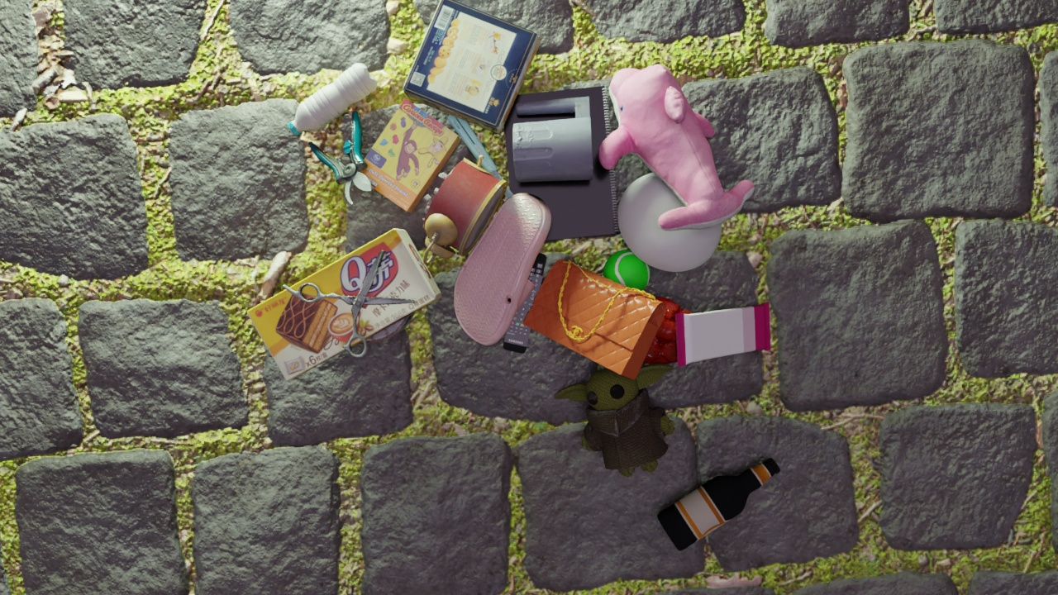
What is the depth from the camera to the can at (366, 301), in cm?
106.9
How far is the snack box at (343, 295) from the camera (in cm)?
101.5
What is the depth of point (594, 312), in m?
0.986
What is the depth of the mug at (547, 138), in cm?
102.9
